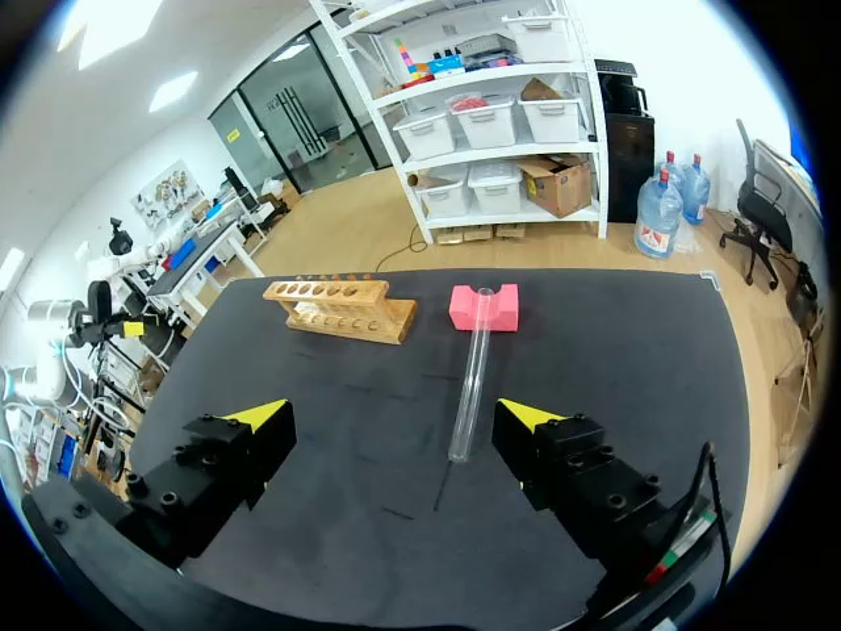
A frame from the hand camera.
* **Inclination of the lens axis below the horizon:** 45°
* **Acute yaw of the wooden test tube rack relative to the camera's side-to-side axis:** 13°
